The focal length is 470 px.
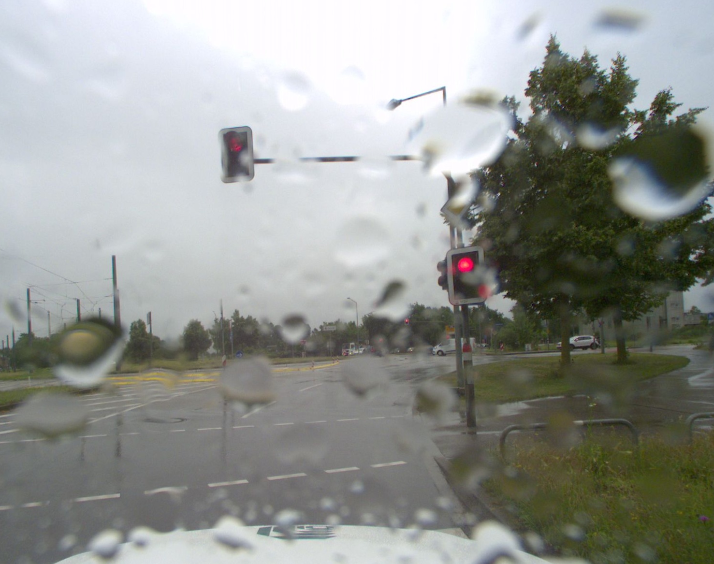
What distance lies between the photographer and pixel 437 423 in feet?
29.5

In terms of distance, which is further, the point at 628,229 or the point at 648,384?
the point at 628,229

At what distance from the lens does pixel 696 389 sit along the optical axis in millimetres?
12778

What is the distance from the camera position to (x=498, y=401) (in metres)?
11.7

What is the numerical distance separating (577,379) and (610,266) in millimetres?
3937

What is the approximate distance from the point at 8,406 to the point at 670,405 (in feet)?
50.1

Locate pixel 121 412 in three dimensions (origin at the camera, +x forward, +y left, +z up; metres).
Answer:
(10.53, 5.83, -3.16)

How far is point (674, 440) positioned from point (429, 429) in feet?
12.3

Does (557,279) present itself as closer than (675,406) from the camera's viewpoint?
No

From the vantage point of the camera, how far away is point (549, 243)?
52.4 ft

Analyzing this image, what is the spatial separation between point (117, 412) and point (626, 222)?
16112 mm

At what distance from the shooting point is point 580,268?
19624 millimetres

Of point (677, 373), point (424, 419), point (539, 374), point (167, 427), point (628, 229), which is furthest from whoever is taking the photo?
point (539, 374)

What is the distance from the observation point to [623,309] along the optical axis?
2864cm

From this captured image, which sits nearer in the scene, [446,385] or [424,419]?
[424,419]

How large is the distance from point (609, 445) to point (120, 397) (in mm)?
13717

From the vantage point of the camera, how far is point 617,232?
17385mm

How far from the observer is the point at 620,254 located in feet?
51.4

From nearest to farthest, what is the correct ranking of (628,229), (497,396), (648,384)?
(497,396) → (648,384) → (628,229)

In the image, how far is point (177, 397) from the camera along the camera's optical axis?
45.2ft

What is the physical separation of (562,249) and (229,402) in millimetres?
13977

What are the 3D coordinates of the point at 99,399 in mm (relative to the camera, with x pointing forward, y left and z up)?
(13301, 8067, -3594)

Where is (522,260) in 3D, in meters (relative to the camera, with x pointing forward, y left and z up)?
(16.79, -5.30, 0.58)
